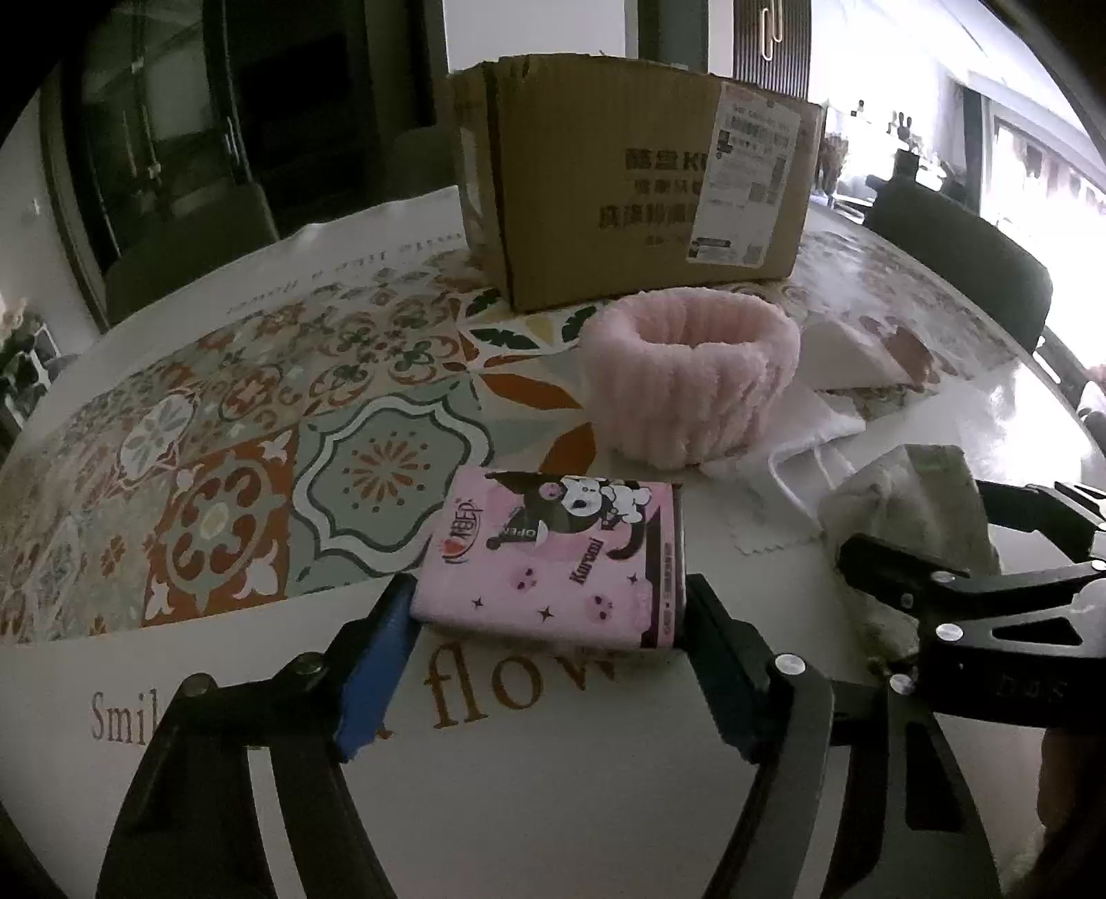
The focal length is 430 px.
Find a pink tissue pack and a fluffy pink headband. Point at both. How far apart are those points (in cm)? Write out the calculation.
Pink tissue pack: at (536, 557), depth ≈ 10.9 cm
Fluffy pink headband: at (689, 369), depth ≈ 12.3 cm
Gap in the image plane ≈ 7.1 cm
Depth gap = 12.3 - 10.9 = 1.4 cm
Distance = √(gap in the image plane² + depth gap²) = √(7.1² + 1.4²) = 7.2 cm
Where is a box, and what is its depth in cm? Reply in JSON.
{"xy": [589, 163], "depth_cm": 17.6}
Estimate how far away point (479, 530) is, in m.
0.12
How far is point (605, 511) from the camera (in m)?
0.12
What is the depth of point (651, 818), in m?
0.08
